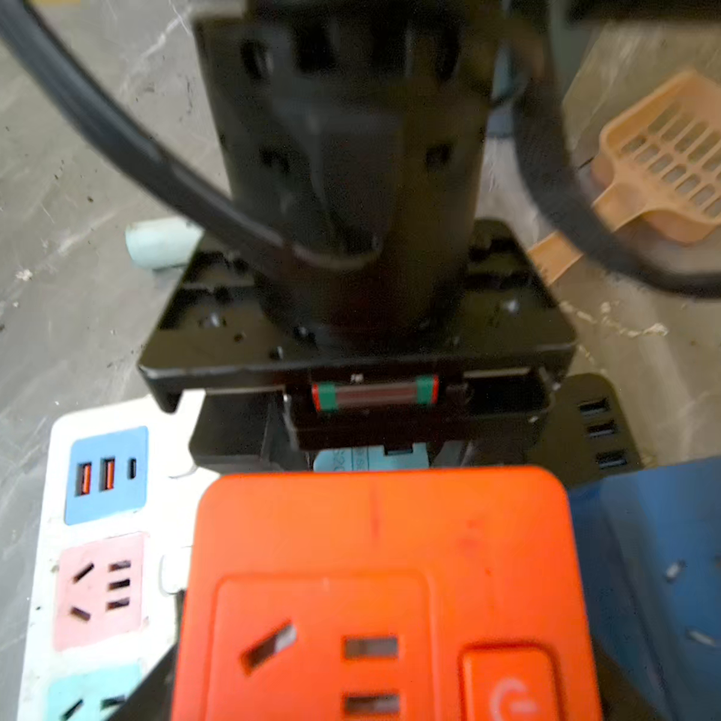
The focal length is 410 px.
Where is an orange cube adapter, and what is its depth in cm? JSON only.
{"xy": [387, 594], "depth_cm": 5.9}
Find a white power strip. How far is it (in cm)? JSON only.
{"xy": [178, 482], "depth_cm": 17.0}
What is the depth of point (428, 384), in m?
0.09
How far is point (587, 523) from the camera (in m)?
0.11
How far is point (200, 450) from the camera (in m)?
0.11
